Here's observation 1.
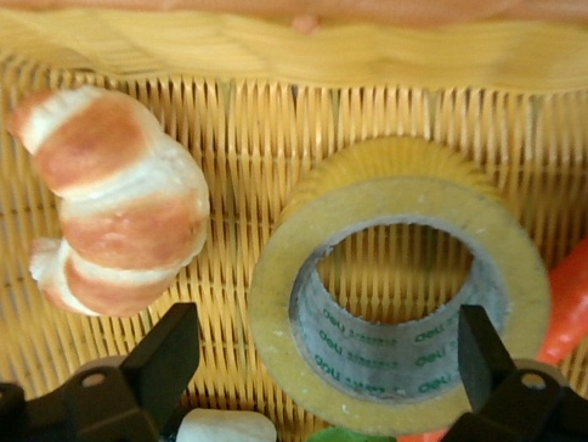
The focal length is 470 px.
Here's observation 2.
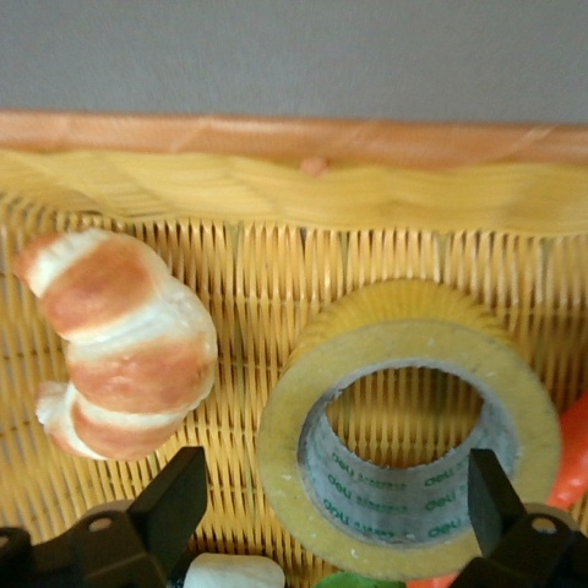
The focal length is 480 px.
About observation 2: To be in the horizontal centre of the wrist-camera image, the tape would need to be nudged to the left.
